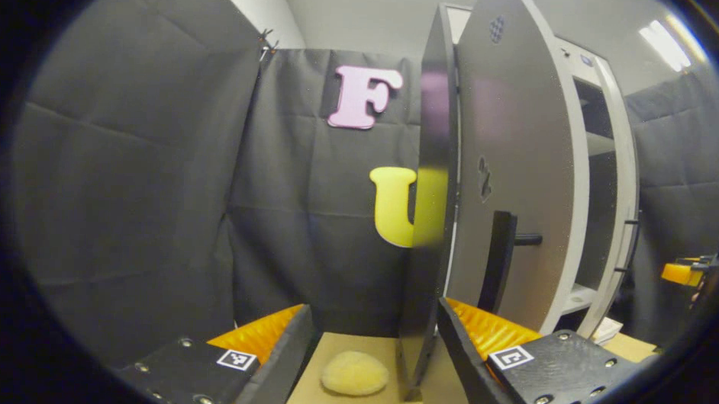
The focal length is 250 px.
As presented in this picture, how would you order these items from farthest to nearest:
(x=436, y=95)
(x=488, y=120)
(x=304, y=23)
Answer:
(x=304, y=23)
(x=436, y=95)
(x=488, y=120)

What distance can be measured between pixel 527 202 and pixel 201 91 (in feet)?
3.038

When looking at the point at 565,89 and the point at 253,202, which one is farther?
the point at 253,202

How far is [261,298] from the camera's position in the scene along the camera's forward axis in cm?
82.8

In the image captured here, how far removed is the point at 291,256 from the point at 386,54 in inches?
43.18

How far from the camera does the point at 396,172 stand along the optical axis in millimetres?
875

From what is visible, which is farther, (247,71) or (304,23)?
(304,23)

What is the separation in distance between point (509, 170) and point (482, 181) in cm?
7.1

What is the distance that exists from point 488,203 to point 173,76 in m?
0.870

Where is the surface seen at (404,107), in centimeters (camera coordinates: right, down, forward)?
(18.7, -43.9, 92.4)

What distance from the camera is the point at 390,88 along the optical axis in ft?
3.074

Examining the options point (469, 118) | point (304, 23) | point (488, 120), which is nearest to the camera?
point (488, 120)

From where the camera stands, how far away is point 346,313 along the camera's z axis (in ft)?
2.892

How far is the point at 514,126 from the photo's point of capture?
0.209 meters

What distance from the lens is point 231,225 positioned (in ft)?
2.693

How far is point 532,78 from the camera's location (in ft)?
0.516

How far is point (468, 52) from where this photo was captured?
0.313 m

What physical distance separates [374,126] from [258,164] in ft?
1.587

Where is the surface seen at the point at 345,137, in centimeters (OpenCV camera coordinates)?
(-5.6, -28.4, 91.8)

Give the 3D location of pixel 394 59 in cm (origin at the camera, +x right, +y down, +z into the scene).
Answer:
(16.3, -75.5, 95.7)

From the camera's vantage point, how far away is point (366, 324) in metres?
0.884

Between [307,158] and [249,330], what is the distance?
85.2 centimetres

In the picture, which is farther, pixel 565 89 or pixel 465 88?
pixel 465 88
